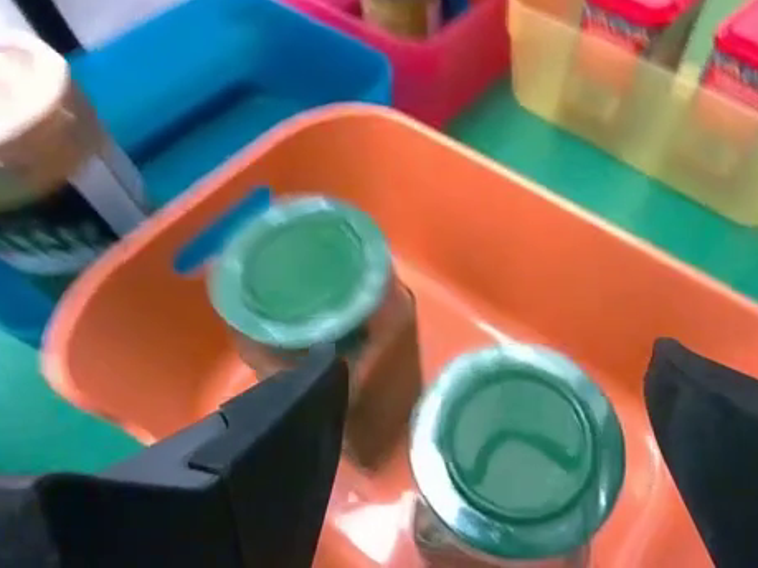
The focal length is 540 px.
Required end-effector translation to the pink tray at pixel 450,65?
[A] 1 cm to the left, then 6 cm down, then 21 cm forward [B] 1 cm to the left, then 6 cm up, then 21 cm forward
[B]
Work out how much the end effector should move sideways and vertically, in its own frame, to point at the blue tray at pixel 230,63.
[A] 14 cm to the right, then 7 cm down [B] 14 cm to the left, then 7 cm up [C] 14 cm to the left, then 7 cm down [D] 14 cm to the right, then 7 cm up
[B]
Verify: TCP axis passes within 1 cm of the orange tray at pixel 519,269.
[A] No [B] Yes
[A]
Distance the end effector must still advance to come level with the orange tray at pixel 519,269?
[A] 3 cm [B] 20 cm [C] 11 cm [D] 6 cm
[C]
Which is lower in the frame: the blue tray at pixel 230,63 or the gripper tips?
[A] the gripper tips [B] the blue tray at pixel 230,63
[A]
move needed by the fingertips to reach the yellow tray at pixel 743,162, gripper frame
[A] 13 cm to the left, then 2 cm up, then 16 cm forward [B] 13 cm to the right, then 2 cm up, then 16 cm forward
[B]
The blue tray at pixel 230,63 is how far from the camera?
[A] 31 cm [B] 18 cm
[A]
